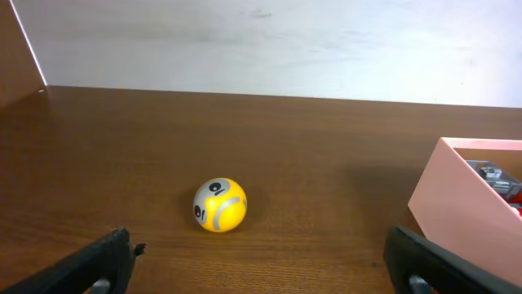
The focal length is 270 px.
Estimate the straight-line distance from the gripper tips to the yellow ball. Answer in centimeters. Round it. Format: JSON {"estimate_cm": 18}
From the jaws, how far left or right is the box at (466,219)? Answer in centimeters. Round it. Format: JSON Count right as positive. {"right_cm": 19}
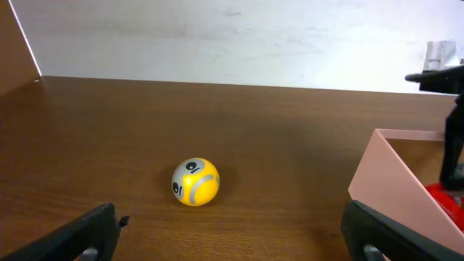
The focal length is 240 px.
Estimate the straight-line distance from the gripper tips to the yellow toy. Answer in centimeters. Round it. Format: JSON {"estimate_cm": 18}
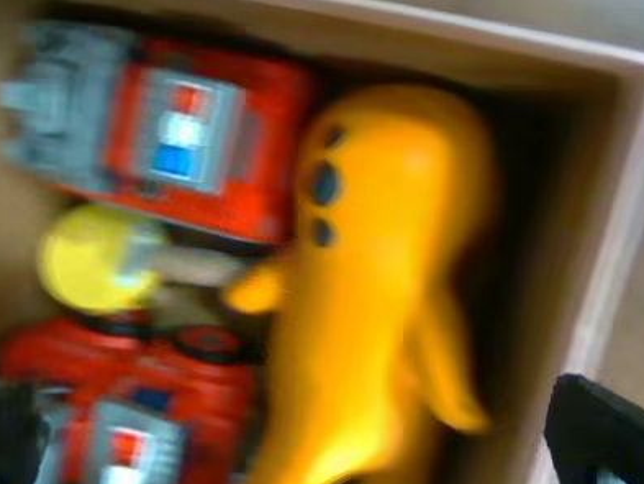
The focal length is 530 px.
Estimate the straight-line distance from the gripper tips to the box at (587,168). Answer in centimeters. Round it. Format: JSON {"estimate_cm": 10}
